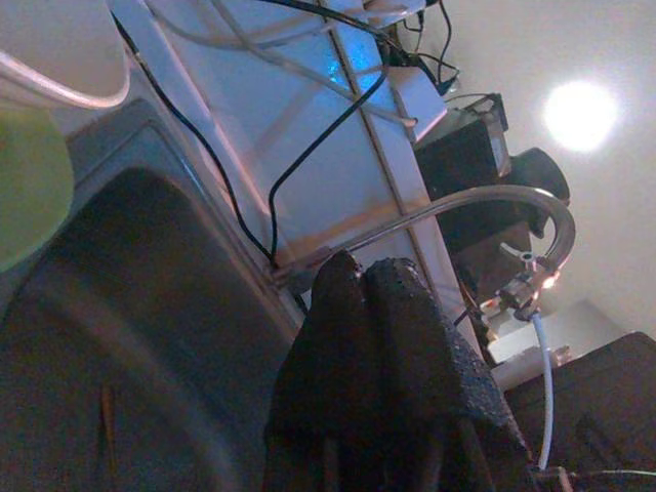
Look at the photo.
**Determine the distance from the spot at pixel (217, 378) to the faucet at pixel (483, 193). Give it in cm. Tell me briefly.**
41.2 centimetres

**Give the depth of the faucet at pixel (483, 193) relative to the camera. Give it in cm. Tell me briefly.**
I'd estimate 51.0 centimetres.

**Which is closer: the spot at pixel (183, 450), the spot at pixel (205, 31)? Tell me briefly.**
Pretty sure it's the spot at pixel (205, 31).

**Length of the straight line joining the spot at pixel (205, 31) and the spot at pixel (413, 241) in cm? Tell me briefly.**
I'd say 37.8 centimetres.

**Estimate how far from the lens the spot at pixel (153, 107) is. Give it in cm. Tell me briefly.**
40.4 centimetres or so.

